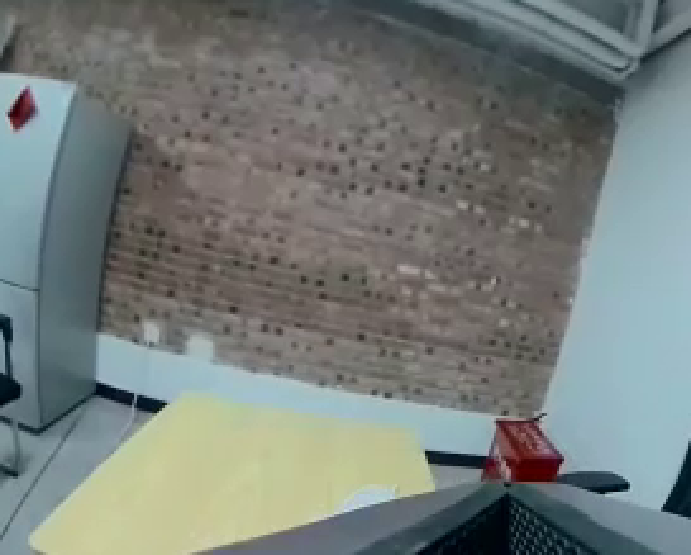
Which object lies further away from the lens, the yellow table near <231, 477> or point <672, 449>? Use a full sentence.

In terms of distance to the camera, between the yellow table near <231, 477> and point <672, 449> the larger belongs to point <672, 449>.

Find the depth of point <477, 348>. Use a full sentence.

From where the picture was taken, point <477, 348> is about 2.02 m away.

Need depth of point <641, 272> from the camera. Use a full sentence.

From where the picture was taken, point <641, 272> is about 1.36 m away.

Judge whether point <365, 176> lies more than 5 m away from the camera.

no

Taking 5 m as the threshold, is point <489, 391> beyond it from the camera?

no

